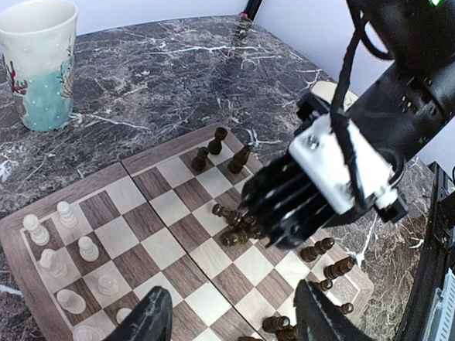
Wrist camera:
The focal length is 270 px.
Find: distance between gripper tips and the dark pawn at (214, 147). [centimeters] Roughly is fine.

22 centimeters.

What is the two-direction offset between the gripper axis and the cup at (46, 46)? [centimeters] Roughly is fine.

Left 17 centimeters, up 10 centimeters.

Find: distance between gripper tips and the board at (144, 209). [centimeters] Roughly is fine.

16 centimeters.

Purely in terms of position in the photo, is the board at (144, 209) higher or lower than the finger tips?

Higher.

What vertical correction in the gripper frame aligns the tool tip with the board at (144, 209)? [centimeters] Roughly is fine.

Down 5 centimeters.

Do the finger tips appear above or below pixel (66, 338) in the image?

Above.

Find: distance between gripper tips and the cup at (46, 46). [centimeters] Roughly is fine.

25 centimeters.

